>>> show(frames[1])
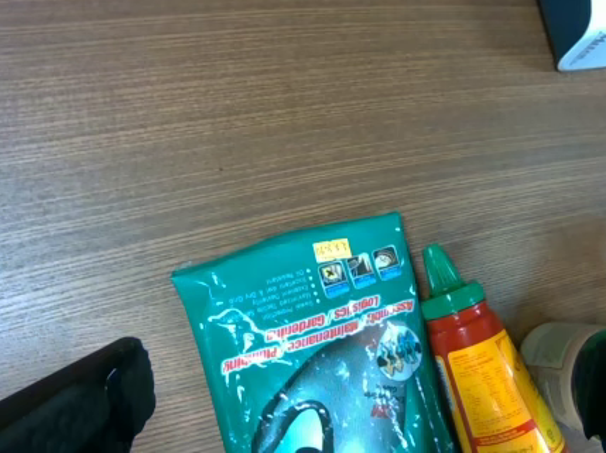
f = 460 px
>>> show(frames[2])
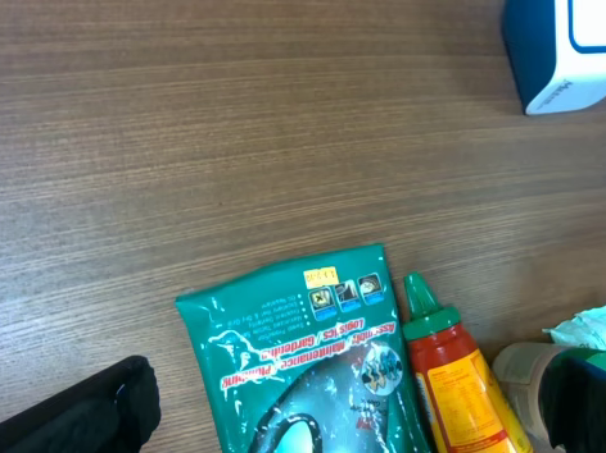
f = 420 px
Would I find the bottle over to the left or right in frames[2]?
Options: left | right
right
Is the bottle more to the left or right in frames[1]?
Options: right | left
right
